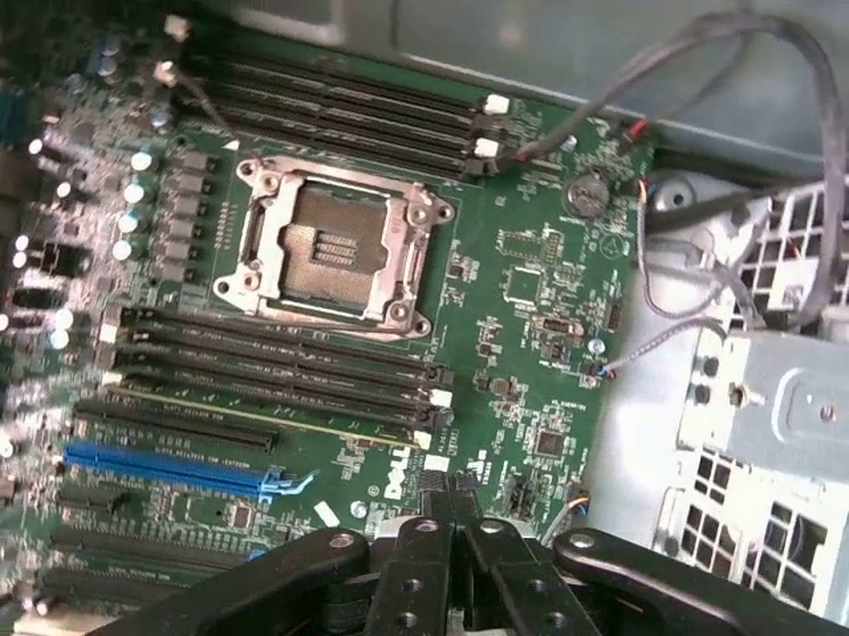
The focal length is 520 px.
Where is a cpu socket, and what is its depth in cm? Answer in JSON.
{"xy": [334, 237], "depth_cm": 24.5}
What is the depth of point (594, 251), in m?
0.258
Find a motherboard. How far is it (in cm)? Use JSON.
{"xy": [284, 301], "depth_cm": 24.2}
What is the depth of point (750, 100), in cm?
21.6
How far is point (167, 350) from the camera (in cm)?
24.2
